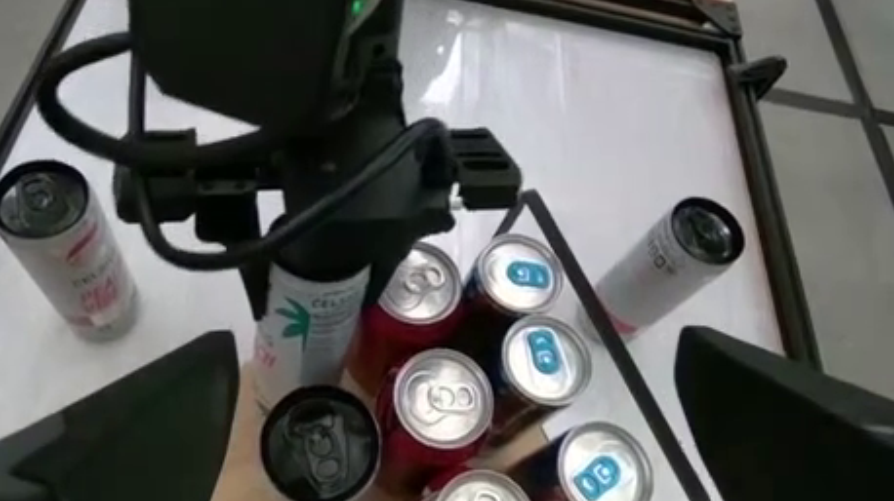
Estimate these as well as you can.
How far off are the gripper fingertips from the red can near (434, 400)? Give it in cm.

The gap is 23.4 centimetres.

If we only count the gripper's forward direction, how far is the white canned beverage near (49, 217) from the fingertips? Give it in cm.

That'd be 25.5 centimetres.

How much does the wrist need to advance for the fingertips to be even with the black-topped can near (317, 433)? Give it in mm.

The black-topped can near (317, 433): 147 millimetres.

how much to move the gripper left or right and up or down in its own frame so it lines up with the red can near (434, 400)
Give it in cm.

The in-plane displacement from the gripper axis to the red can near (434, 400) amounts to 0.9 centimetres to the right and 13.1 centimetres down.

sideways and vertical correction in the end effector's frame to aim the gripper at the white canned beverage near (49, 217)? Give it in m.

You'd move 0.210 metres to the left and 0.049 metres down.

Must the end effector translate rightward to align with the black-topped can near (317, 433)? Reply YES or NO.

NO.

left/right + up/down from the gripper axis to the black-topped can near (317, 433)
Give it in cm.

To line the gripper up with the black-topped can near (317, 433) in its own frame, it should move 4.6 centimetres to the left and 11.9 centimetres down.

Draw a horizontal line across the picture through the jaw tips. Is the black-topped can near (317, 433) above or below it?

In the picture, the black-topped can near (317, 433) is below the jaw tips.

